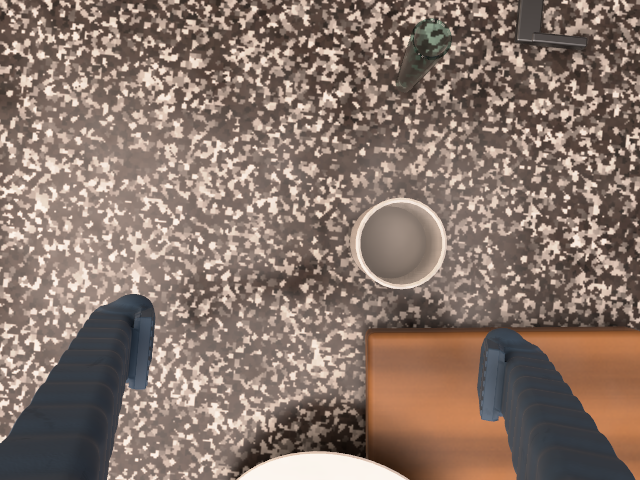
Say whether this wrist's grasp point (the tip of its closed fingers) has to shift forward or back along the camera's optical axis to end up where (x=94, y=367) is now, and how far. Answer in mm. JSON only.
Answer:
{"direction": "back", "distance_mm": 126}

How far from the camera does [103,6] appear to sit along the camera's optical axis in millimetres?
368

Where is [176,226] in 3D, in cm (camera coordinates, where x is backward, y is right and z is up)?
(-37.0, -10.8, 1.0)

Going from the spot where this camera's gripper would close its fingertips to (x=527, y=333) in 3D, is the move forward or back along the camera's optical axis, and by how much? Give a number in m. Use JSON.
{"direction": "forward", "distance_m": 0.056}

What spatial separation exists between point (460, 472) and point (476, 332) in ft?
0.328

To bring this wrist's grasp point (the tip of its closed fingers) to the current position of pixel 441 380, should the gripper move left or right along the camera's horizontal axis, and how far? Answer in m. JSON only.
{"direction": "right", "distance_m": 0.088}

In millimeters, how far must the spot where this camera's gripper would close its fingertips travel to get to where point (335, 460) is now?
82

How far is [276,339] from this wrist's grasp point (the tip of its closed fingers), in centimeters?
8.3

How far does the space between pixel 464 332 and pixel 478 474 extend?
10.1 cm

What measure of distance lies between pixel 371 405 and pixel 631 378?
0.612 ft

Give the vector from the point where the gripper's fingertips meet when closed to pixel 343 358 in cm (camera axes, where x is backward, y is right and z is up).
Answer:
(-7.7, 2.0, -2.4)

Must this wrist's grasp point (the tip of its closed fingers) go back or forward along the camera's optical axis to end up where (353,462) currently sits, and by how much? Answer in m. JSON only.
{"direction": "forward", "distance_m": 0.023}

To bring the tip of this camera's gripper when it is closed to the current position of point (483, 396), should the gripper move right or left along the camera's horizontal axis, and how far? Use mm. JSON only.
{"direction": "right", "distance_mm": 87}

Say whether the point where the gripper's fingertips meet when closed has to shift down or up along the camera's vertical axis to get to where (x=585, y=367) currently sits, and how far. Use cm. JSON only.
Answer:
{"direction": "down", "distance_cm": 2.5}

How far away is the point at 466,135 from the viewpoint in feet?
1.222

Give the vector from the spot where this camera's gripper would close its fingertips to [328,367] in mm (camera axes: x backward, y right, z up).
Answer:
(-77, 8, -30)

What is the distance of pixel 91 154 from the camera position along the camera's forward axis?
369 millimetres

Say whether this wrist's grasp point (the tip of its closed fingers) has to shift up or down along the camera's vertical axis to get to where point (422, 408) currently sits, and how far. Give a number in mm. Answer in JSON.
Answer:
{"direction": "down", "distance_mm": 54}

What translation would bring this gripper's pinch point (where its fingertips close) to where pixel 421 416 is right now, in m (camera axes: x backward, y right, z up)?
(-0.054, 0.074, -0.059)

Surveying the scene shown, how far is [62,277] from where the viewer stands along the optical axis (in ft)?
1.212
